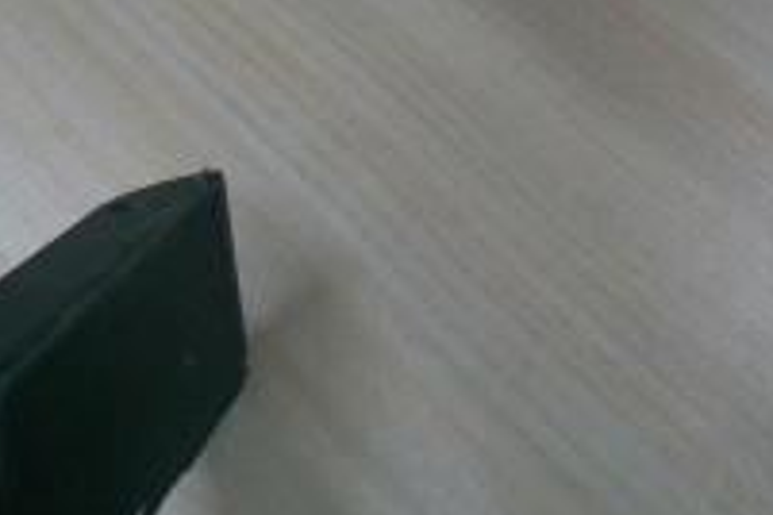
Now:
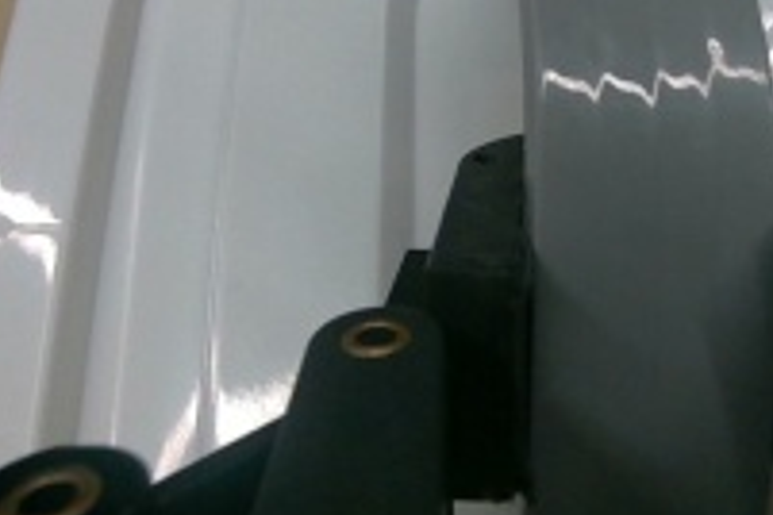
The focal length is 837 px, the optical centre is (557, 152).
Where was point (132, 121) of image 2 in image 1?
out of view
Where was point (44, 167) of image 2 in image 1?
out of view
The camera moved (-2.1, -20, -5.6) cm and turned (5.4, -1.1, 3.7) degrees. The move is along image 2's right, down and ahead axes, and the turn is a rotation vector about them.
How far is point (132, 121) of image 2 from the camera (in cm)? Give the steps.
Match in image 1: out of view, so can't triangulate
Estimated depth: about 13.6 cm
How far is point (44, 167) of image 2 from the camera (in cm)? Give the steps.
Match in image 1: out of view, so can't triangulate
Estimated depth: about 12.2 cm
